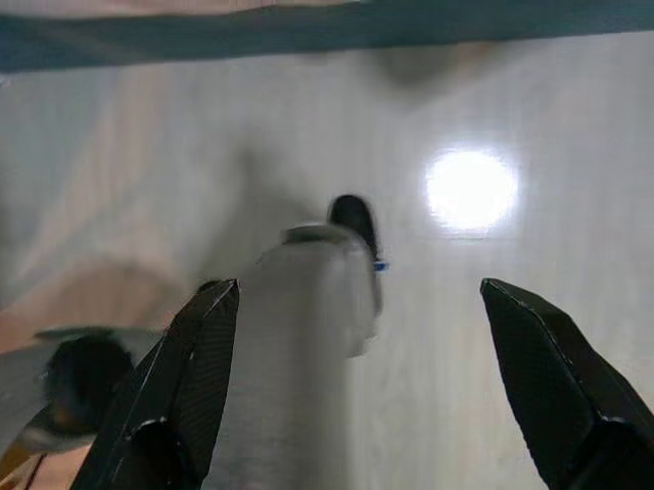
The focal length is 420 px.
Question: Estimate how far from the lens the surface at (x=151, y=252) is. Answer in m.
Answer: 0.675

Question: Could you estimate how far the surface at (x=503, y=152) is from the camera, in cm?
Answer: 57.5

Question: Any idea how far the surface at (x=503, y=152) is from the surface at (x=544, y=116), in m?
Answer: 0.069

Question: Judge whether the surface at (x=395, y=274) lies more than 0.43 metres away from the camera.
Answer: Yes.

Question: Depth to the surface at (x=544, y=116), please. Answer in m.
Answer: 0.561

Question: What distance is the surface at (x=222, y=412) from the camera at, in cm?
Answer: 9.4

